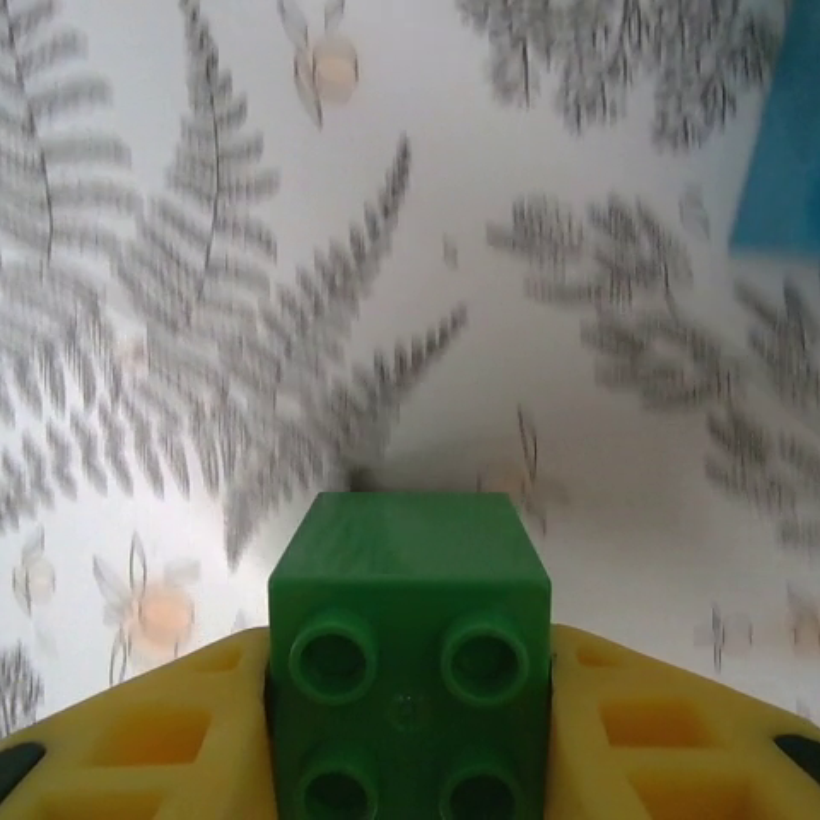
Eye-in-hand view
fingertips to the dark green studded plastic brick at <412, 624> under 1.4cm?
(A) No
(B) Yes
A
